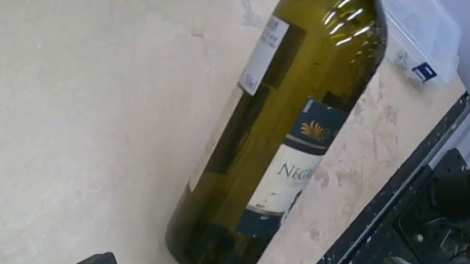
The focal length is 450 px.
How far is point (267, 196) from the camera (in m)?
0.284
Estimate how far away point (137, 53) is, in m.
0.392
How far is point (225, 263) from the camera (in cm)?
30.2
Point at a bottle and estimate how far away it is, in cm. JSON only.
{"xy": [320, 47], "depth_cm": 25.2}
